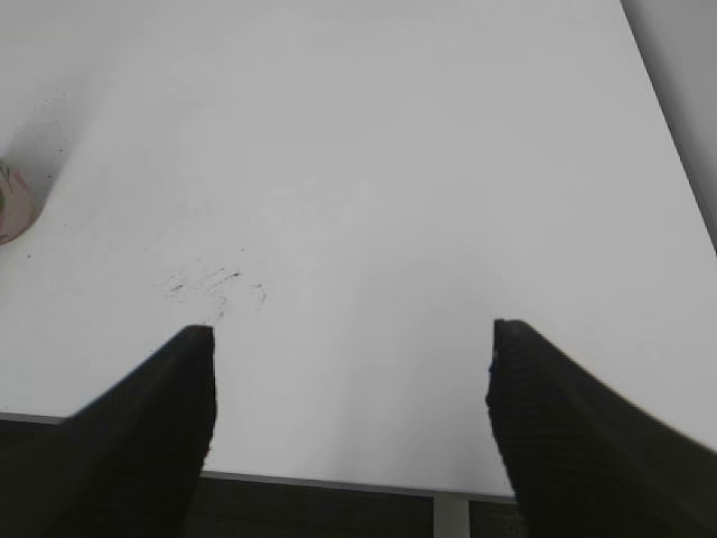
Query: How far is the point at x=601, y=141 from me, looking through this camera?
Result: about 49.8 cm
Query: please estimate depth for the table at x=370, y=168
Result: about 47.9 cm
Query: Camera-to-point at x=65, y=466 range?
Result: about 7.0 cm
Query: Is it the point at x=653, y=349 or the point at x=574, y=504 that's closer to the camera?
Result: the point at x=574, y=504
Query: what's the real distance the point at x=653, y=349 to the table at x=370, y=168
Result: about 25.7 cm
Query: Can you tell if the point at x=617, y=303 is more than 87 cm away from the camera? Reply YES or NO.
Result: NO
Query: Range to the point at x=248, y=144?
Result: about 49.7 cm
